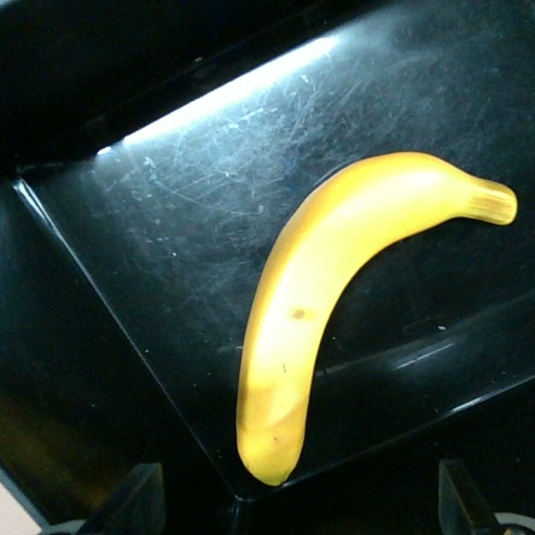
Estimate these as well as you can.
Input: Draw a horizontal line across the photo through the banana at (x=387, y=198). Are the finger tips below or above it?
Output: Below
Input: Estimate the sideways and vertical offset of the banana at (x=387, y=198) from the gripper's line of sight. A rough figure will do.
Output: Right: 3cm, up: 10cm
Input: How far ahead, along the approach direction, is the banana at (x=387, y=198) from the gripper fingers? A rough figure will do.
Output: About 4cm
